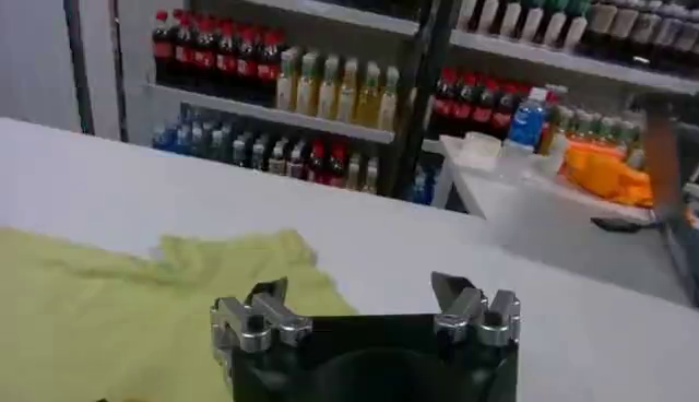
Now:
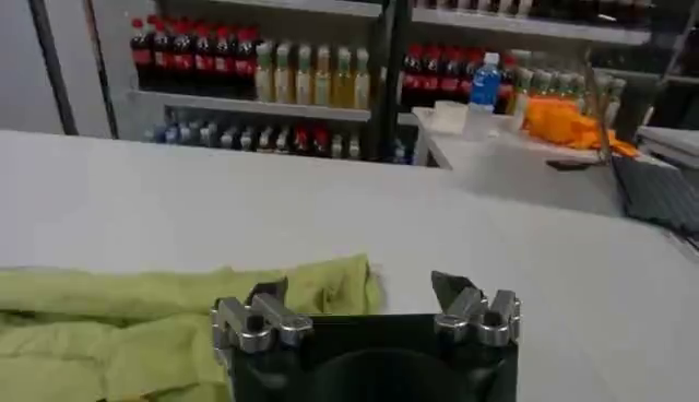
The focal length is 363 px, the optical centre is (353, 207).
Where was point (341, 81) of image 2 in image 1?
[366, 98]
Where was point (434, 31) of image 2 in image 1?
[470, 56]
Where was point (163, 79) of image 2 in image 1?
[181, 75]
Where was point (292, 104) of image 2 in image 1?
[311, 116]
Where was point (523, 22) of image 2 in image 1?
[567, 57]
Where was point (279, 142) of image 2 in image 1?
[293, 154]
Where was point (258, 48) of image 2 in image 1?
[283, 54]
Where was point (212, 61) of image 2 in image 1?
[234, 63]
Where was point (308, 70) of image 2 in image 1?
[333, 83]
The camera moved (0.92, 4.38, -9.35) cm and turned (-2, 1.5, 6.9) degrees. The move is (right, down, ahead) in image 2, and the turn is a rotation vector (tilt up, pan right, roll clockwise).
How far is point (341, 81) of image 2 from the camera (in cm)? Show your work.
In image 1: (366, 98)
Lens distortion: small
Without the rotation = (366, 98) rotated by (2, -1.5, -6.9) degrees = (343, 84)
Disparity in y = 84 - 81 = 3 px, too small to triangulate
Depth by eye ≈ 132.9 cm
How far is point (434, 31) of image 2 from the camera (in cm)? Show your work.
In image 1: (470, 56)
Lens distortion: small
Without the rotation = (470, 56) rotated by (2, -1.5, -6.9) degrees = (442, 30)
Disparity in x = 442 - 434 = 8 px, too small to triangulate
Depth by eye ≈ 145.0 cm
